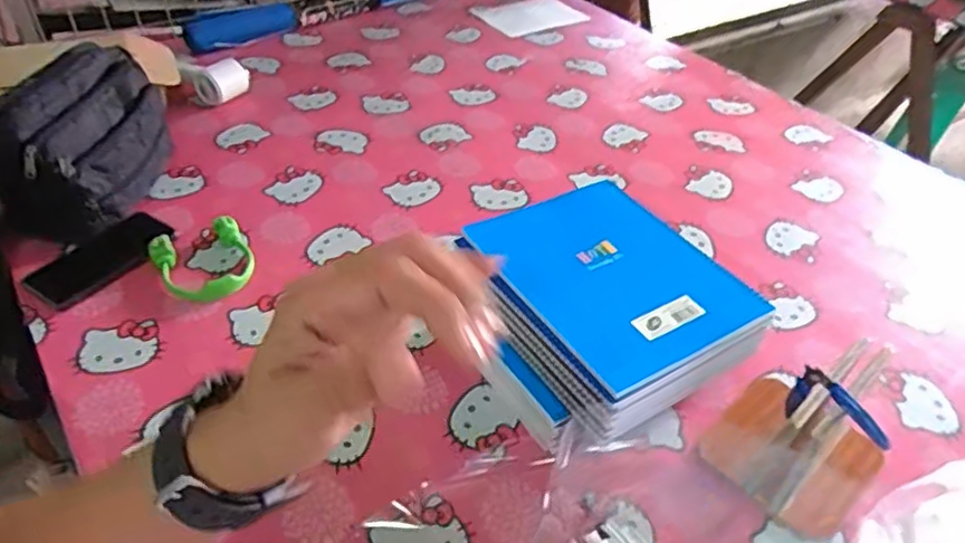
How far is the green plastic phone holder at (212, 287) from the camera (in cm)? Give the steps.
Edges: (160, 277), (250, 248)
Real size ≈ 11.3 cm
Apparent size = √((250 - 160)² + (277 - 248)²) = 95 px
Focal length ≈ 680 px
Depth = focal length × real size / apparent size = 680 × 11.3 / 95 = 80.9 cm
